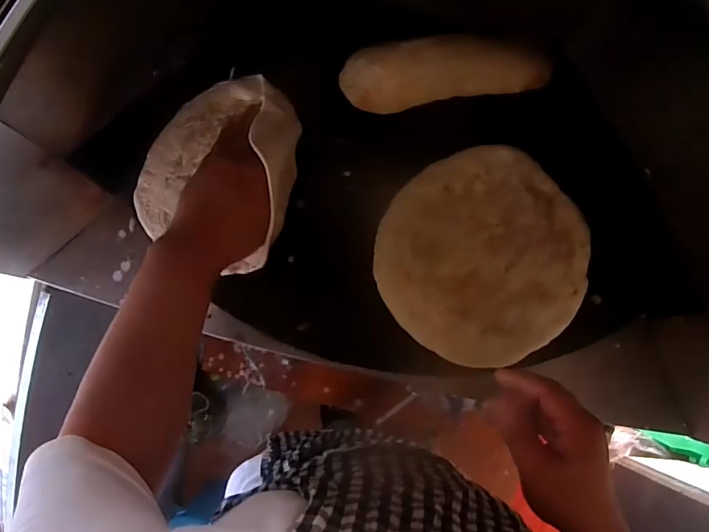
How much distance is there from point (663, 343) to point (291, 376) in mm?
917

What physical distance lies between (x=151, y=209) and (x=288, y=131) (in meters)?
0.16

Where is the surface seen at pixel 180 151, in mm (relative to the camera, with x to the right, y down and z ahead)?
(-180, -118, 480)

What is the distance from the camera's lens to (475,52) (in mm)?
445

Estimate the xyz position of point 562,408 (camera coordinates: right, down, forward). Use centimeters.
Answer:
(15.2, 10.5, 33.1)

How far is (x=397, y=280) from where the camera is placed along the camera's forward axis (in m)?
0.45

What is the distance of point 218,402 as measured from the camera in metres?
1.29

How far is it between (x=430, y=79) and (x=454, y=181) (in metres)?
0.10

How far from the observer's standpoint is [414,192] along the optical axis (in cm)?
45.4

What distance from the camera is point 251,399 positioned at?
1.29 m

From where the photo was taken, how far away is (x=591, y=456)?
304 mm

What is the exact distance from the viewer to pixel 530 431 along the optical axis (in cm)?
33.3

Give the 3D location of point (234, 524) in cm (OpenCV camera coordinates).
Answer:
(-7.5, 15.4, 26.3)

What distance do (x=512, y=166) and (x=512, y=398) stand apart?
22.1 cm

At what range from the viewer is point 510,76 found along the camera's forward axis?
0.45 meters

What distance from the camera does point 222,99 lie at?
1.596ft

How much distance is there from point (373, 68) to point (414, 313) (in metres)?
0.23
